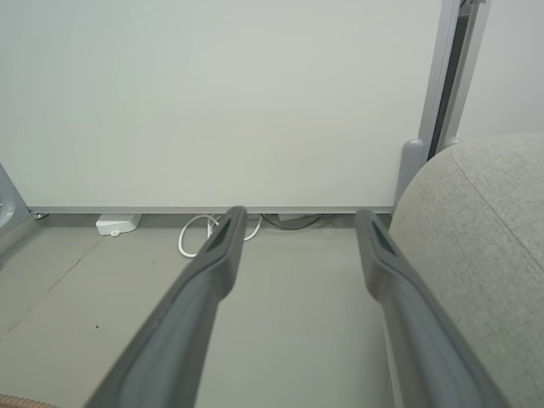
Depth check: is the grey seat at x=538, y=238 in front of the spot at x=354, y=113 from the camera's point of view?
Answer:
Yes
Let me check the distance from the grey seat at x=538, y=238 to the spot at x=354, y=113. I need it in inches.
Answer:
I get 16.7 in.
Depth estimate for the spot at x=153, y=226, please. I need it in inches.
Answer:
It's 30.7 in away.
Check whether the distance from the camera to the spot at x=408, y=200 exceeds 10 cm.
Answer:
Yes
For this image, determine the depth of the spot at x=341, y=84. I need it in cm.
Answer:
Roughly 49.1 cm from the viewpoint.
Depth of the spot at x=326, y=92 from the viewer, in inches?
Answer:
19.8 in, roughly.
